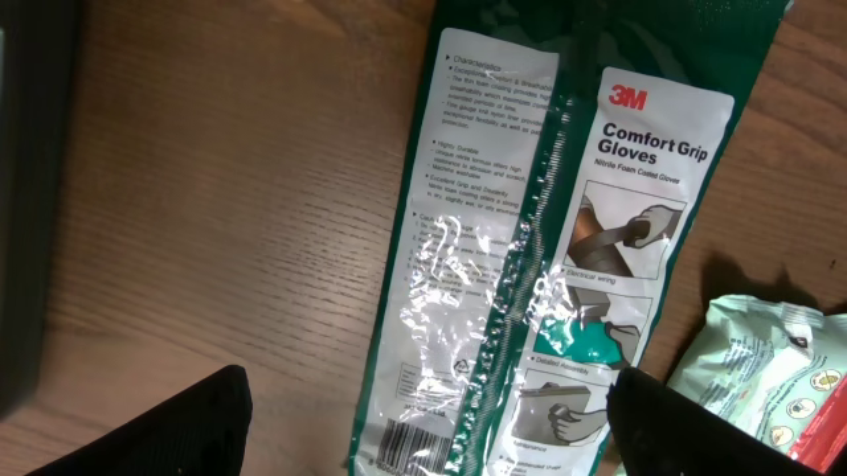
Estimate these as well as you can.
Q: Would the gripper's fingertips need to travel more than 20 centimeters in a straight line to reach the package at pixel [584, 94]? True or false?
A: false
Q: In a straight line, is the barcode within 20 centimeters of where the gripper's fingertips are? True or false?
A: true
